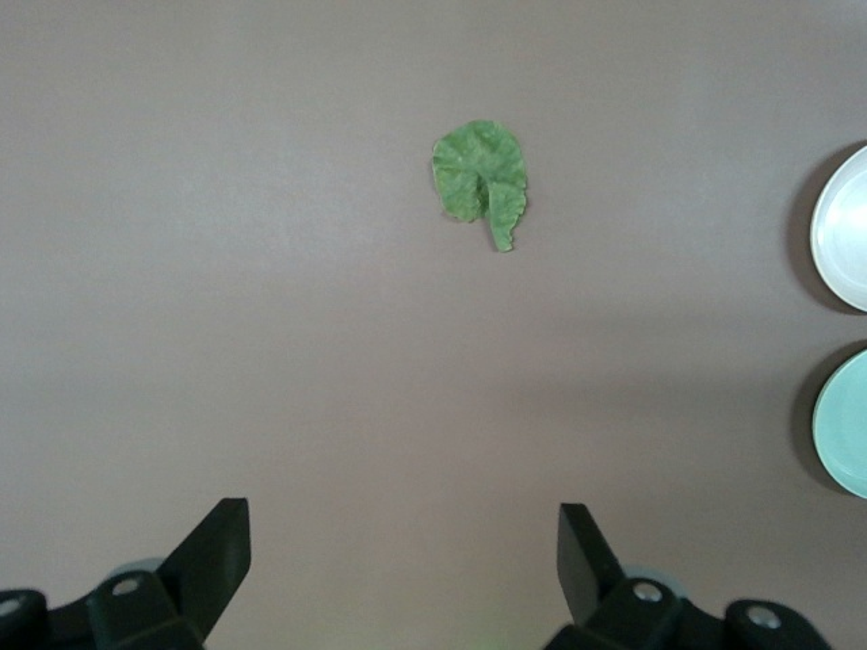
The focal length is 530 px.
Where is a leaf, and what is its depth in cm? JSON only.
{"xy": [480, 175], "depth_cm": 59.8}
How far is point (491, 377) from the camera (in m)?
0.634
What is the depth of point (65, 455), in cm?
66.9
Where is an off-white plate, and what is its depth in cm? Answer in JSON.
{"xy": [837, 237], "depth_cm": 57.9}
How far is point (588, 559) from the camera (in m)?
0.120
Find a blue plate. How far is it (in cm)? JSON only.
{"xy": [841, 405], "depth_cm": 61.1}
